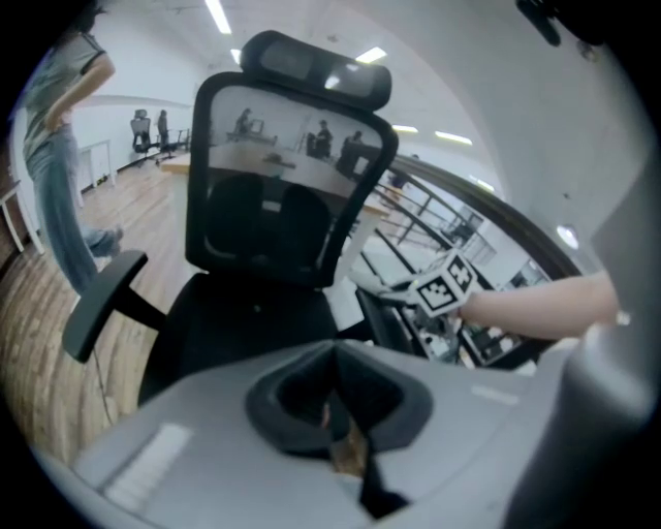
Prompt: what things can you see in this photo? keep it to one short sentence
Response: there's a black office chair, a standing person, an arm by a black and white marker, some desks, a railing and ceiling lights.

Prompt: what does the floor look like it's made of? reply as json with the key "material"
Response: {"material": "wood"}

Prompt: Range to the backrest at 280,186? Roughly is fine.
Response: 13 inches.

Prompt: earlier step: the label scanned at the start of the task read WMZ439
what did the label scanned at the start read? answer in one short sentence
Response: the label read WMZ439.

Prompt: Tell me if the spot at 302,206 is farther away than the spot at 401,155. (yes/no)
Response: No.

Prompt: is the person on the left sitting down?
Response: no, they're standing

